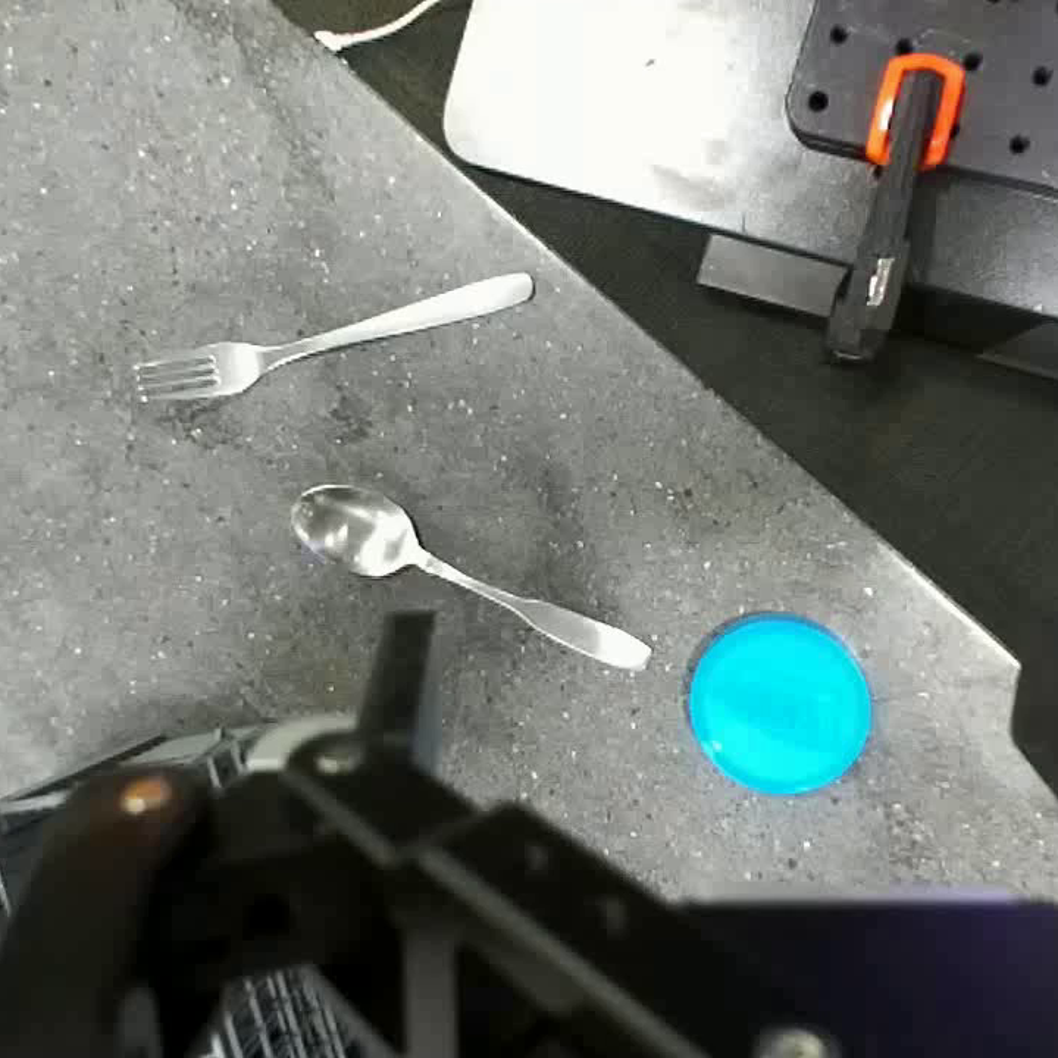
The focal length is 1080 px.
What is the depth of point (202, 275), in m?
0.493
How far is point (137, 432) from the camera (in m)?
0.512
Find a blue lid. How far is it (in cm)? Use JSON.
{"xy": [778, 685], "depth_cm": 43.9}
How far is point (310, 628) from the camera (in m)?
0.504
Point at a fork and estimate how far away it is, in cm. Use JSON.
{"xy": [209, 372], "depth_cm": 49.6}
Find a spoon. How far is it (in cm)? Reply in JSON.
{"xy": [353, 526], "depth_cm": 47.4}
